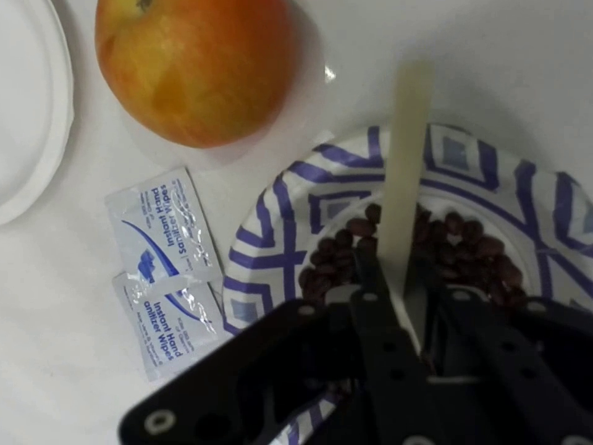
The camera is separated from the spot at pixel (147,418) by 85mm.
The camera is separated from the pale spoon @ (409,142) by 148mm.
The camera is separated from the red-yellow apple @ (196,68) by 148mm.
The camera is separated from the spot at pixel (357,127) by 197mm.
